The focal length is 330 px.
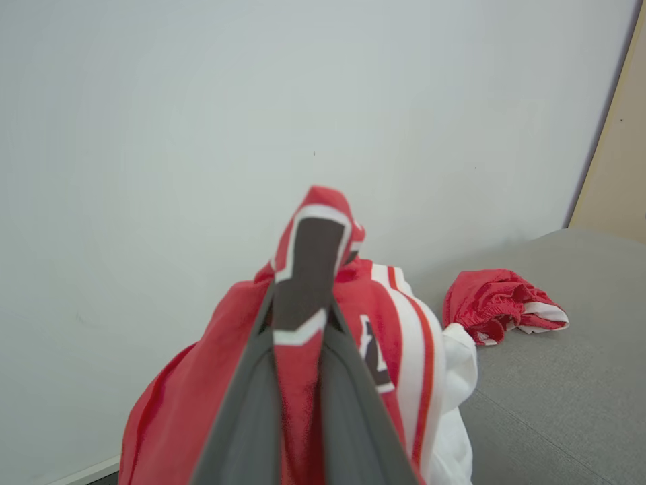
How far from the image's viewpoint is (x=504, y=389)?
1.552 ft

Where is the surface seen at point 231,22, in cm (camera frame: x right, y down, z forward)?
(-12.6, -30.2, 43.0)

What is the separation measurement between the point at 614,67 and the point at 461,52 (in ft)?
3.102

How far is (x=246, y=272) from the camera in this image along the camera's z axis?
23.26 inches

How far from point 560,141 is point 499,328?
3.387ft

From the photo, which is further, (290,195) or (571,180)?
(571,180)

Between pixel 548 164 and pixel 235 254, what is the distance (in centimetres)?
120.2

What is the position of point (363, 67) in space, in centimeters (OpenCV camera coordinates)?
(7.3, -31.9, 60.0)

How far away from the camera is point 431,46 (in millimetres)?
682

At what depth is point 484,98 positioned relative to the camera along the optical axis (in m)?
0.863

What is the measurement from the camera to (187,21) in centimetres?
39.6

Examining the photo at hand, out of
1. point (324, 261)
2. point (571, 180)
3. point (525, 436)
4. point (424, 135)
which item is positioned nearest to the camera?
point (324, 261)

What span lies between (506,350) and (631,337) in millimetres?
224

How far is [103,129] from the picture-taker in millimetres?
380

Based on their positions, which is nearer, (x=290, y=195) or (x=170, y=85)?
(x=170, y=85)

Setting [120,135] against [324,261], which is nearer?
[324,261]

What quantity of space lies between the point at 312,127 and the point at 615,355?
58.7 centimetres

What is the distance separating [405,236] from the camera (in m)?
0.854

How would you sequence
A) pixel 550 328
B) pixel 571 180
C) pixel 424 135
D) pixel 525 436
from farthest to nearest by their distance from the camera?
pixel 571 180 > pixel 424 135 > pixel 550 328 > pixel 525 436

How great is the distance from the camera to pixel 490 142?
94.7 centimetres

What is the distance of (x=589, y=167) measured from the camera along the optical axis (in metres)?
1.349

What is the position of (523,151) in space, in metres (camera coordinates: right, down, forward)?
(0.627, -0.287, 1.084)

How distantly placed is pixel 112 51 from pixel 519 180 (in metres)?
1.171
